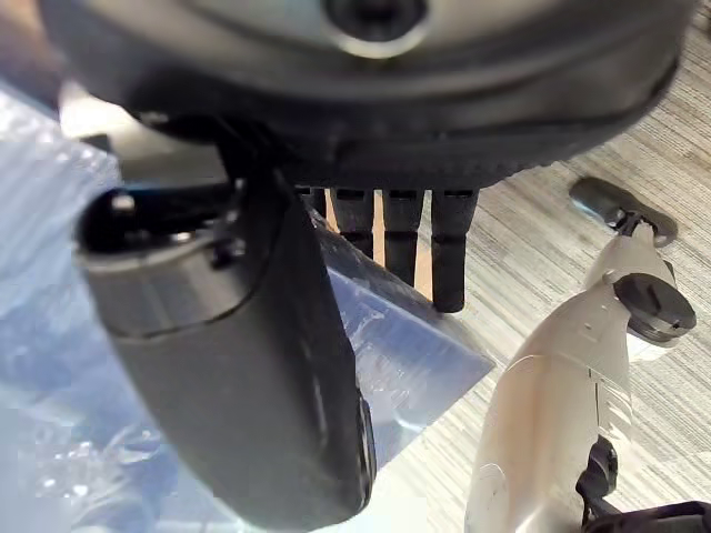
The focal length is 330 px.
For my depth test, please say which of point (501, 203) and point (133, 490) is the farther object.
Point (501, 203).

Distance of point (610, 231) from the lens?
~65.6 centimeters.

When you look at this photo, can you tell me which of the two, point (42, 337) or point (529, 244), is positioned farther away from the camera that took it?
Point (529, 244).

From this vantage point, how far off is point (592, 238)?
~68.0 centimeters.

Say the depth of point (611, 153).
~59.7 centimeters.

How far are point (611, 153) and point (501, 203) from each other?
~21.6 centimeters.

